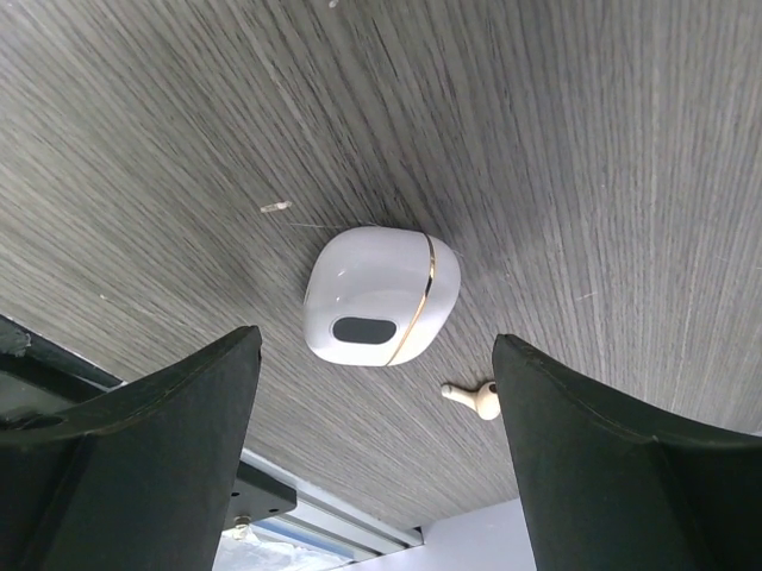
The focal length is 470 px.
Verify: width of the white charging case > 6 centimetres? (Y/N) N
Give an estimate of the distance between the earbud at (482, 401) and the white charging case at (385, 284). The earbud at (482, 401) and the white charging case at (385, 284) sit about 11.5 centimetres from each other.
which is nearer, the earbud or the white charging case In the depth comparison of the earbud and the white charging case, the closer one is the white charging case.
